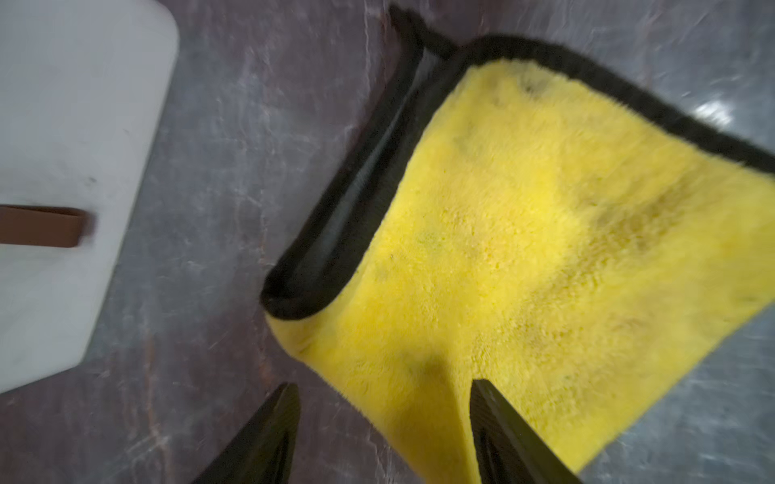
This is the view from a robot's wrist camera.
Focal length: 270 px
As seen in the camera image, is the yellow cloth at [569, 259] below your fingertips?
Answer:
no
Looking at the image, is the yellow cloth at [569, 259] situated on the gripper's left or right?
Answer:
right
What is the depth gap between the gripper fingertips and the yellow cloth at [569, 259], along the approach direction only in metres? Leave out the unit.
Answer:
0.031
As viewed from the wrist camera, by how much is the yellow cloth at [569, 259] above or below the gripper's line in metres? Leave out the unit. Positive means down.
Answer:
-0.032
